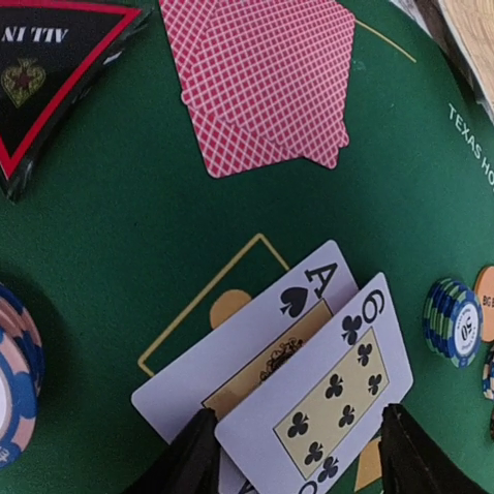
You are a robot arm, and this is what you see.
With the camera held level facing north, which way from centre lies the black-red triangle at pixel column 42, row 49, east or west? West.
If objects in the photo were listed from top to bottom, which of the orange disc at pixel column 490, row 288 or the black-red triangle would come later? The orange disc.
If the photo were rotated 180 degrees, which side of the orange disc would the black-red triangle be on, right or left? Right.
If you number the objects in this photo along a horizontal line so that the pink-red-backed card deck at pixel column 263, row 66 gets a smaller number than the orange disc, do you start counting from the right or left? Left.
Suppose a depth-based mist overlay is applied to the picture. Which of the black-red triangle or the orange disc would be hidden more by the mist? The orange disc.
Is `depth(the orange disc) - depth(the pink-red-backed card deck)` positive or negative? Positive.
